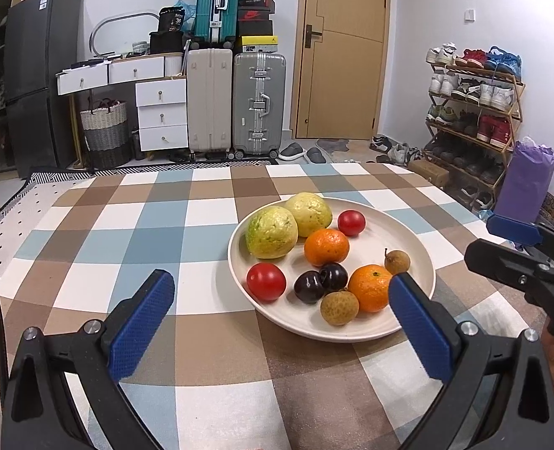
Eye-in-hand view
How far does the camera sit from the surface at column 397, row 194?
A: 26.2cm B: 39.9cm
B
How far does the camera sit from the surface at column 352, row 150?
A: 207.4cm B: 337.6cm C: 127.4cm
A
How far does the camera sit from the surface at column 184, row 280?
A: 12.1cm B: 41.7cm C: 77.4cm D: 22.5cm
D
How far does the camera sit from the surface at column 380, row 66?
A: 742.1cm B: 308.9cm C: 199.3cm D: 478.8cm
C
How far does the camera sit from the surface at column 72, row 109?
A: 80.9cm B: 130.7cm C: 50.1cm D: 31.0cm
B
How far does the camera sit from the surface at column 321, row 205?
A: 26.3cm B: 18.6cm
A
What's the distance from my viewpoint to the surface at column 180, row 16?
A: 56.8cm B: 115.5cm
B
